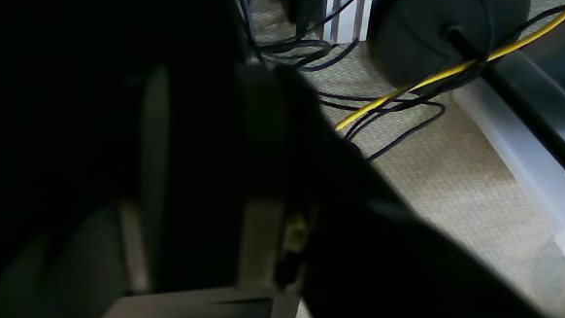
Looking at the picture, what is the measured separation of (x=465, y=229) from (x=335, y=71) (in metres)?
0.487

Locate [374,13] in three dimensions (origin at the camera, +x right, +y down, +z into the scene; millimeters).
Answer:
(120, -196, 721)

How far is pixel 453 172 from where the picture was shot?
0.967m

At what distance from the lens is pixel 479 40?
0.772 metres

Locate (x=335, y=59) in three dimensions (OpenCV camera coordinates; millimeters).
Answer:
(71, -139, 749)

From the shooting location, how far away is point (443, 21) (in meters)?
0.738

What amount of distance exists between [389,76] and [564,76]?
0.295m

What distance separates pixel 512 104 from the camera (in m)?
0.691

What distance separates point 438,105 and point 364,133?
11.8 centimetres

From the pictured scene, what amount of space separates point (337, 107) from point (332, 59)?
0.267ft

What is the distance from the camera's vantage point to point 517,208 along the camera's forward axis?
3.481 ft

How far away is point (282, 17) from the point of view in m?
0.677

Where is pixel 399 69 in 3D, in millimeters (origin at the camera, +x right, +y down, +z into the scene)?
(163, -129, 777)

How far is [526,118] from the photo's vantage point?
2.216ft

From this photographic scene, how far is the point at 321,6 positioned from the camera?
0.667 m

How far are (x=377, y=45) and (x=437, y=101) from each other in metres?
0.159

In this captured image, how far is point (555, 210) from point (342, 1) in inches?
16.47

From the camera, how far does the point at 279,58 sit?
0.717m
